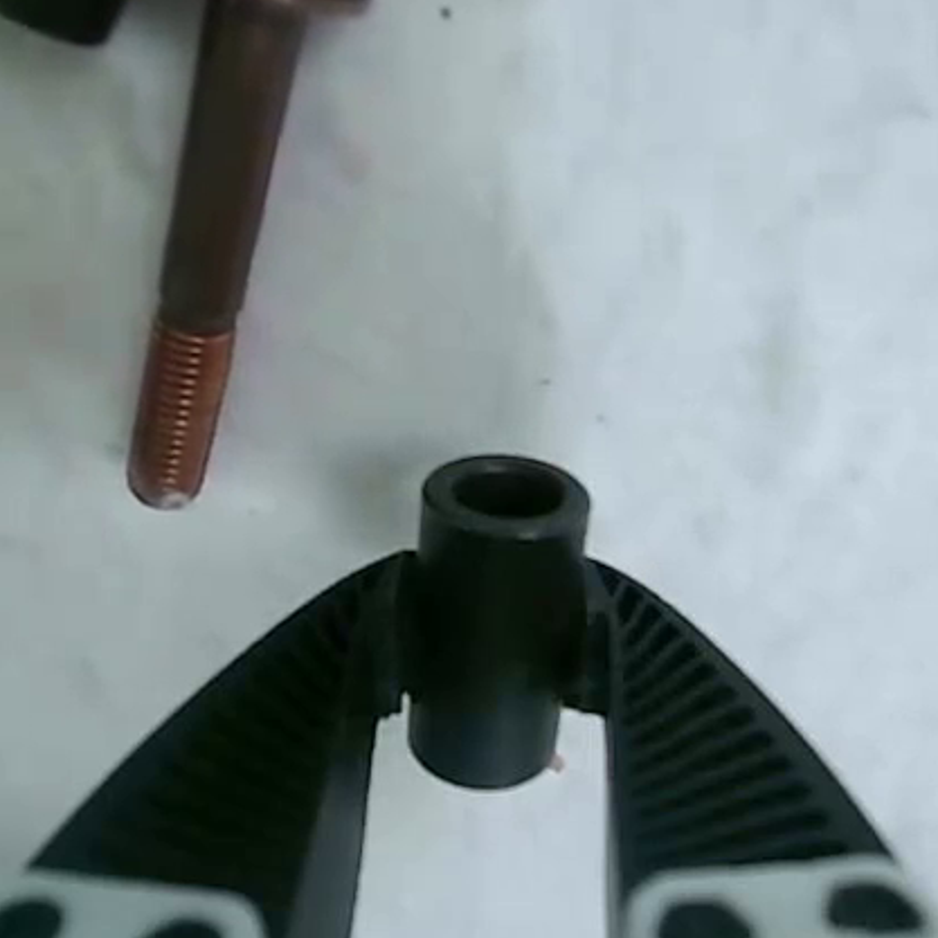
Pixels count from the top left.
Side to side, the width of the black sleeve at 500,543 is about 0.8 inches.
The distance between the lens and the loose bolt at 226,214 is 4.5 inches.
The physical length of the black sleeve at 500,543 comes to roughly 1.6 inches.
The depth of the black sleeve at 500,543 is 4.4 inches.
